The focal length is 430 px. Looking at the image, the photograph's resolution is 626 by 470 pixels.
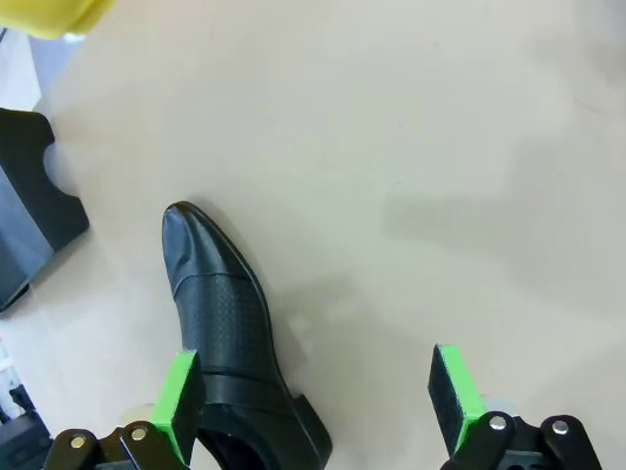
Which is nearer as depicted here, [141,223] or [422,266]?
[422,266]

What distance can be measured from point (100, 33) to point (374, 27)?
299mm

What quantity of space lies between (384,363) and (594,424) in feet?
0.598

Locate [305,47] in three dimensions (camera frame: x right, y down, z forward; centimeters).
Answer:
(-0.5, -13.8, 29.3)

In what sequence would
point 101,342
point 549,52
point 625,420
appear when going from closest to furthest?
point 549,52 → point 625,420 → point 101,342

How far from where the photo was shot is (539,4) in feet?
0.716

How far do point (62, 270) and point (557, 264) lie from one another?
55.0 centimetres

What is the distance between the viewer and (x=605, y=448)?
0.839 ft

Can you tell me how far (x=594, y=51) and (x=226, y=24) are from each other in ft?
0.908

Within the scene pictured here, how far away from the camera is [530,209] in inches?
9.98

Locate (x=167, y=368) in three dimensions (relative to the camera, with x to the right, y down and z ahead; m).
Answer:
(-0.162, 0.148, 0.440)

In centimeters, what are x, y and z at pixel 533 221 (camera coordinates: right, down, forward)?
(14.5, -0.9, 25.4)

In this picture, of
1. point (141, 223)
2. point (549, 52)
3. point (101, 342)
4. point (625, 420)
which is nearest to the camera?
point (549, 52)

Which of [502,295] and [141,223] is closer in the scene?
[502,295]

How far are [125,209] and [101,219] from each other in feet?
0.151

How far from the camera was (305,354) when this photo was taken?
1.163ft

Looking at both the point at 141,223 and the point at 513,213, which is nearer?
the point at 513,213

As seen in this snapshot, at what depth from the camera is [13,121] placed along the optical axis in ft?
1.287

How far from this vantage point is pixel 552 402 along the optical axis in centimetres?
27.1

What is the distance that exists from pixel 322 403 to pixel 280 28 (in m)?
0.314

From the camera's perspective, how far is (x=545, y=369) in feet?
0.882

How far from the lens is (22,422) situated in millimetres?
2254

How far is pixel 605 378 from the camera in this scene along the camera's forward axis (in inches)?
9.80
